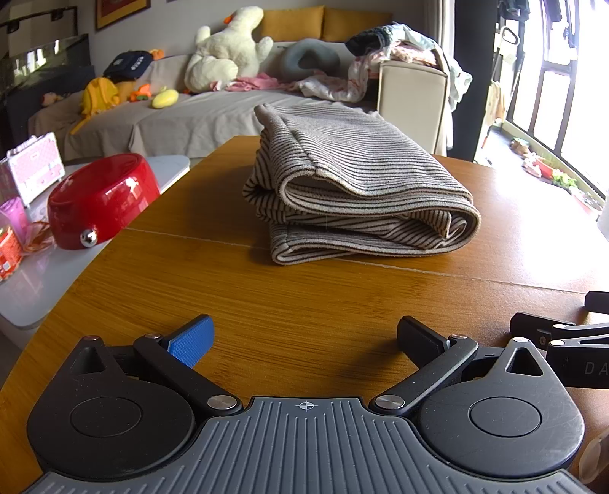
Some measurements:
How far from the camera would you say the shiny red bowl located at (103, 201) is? 37.8cm
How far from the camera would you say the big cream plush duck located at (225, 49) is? 124.1cm
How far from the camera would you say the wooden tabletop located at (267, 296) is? 17.6cm
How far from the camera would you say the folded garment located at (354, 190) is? 16.8cm
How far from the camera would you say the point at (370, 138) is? 22.3cm
